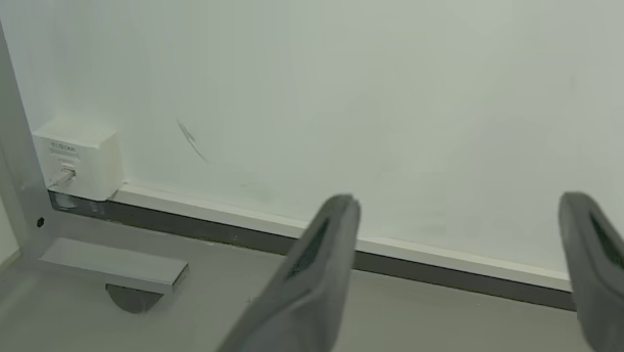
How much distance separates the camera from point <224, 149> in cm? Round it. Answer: 73 centimetres
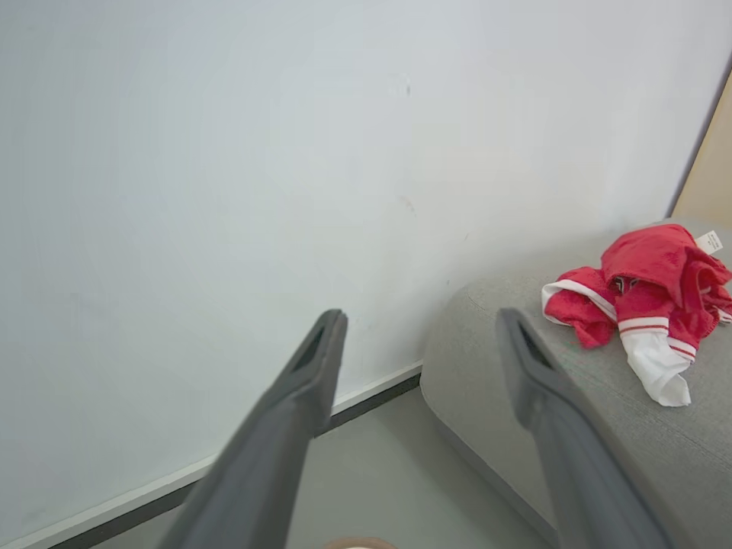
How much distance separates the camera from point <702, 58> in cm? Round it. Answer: 104 centimetres
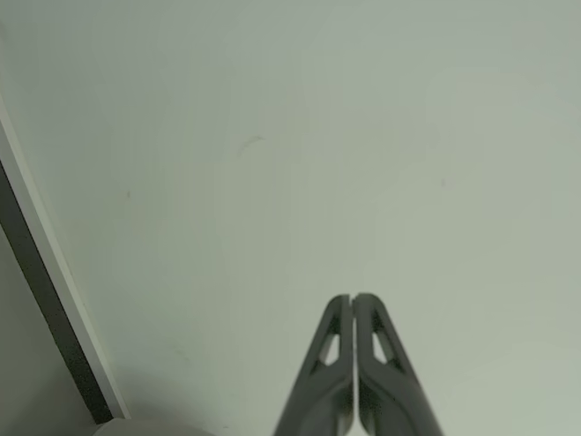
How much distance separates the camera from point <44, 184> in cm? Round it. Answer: 63 centimetres
